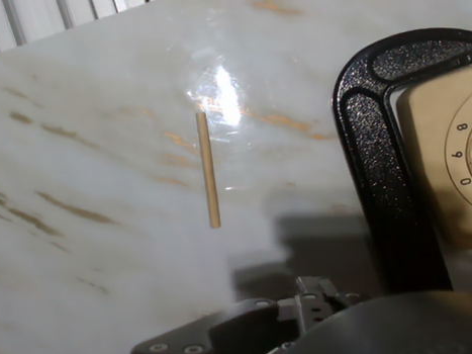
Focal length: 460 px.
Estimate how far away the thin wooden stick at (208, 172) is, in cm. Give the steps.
True span: about 10.1 cm
Edges: (201, 112), (216, 227)
Apparent span = sqrt((216 - 201)^2 + (227 - 112)^2) = 116 px
Depth = focal length * true span / apparent span = 460 * 10.1 / 116 = 40.1 cm
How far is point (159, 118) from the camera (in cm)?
39.6
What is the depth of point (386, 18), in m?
0.39
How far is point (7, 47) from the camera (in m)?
0.40
